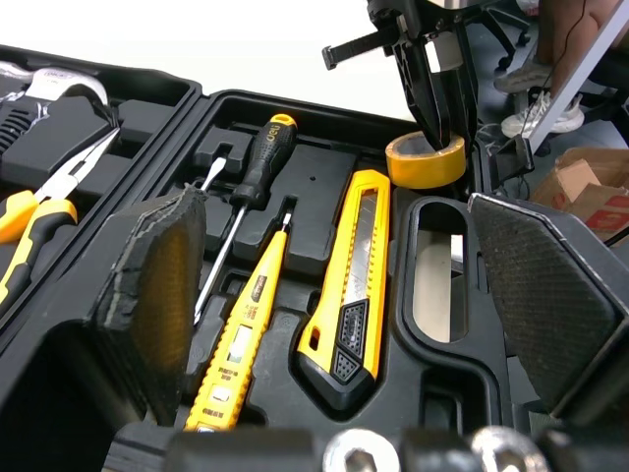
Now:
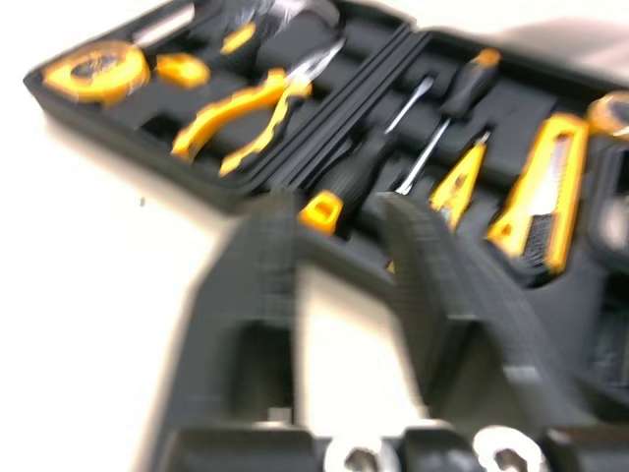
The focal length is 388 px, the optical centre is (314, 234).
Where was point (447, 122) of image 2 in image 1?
[243, 209]
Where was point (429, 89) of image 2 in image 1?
[222, 170]
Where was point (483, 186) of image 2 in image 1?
[291, 277]
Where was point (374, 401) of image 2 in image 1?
out of view
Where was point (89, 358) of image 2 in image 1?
out of view
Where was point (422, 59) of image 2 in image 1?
[213, 132]
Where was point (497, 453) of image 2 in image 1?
on the gripper
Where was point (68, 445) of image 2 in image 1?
out of view
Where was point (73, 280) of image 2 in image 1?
out of view
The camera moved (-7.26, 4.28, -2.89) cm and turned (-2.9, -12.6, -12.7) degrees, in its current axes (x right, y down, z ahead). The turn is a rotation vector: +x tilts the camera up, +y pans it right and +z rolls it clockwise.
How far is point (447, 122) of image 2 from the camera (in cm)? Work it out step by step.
Same point in image 1: (243, 209)
Lens distortion: small
With the camera's turn undone = (243, 209) rotated by (2.9, 12.6, 12.7) degrees = (338, 184)
Shift in x = 338 − 447 = -109 px
Pixels from centre = 338 − 314 = 24 px
Depth = (focal length × move right − pixels from centre × move ahead) / shift = (388 × (-7.26) − 24 × (-2.89)) / (-109) = (-2816.88 − (-69.36)) / (-109) = -2747.52 / (-109) = 25.2 cm
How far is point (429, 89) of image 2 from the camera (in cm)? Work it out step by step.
Same point in image 1: (222, 170)
Lens distortion: small
With the camera's turn undone = (222, 170) rotated by (2.9, 12.6, 12.7) degrees = (326, 142)
Shift in x = 326 − 429 = -103 px
Pixels from centre = 326 − 314 = 12 px
Depth = (focal length × move right − pixels from centre × move ahead) / shift = (388 × (-7.26) − 12 × (-2.89)) / (-103) = (-2816.88 − (-34.68)) / (-103) = -2782.2 / (-103) = 27.0 cm
